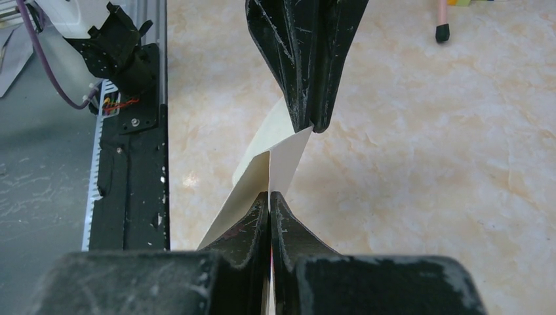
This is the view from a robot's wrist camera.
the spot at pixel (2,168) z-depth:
19.3 in.
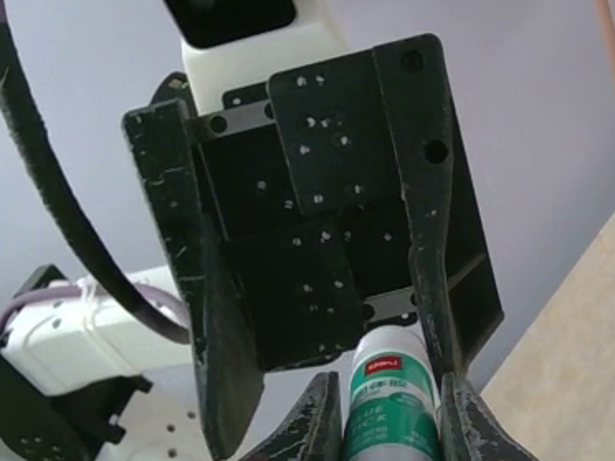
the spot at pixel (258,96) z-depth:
10.4 in.
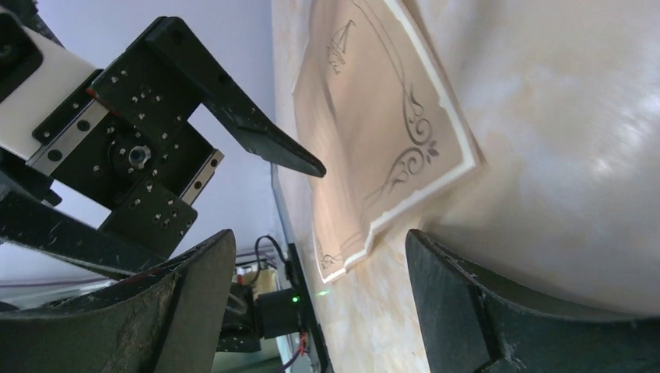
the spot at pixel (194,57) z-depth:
7.5 in.
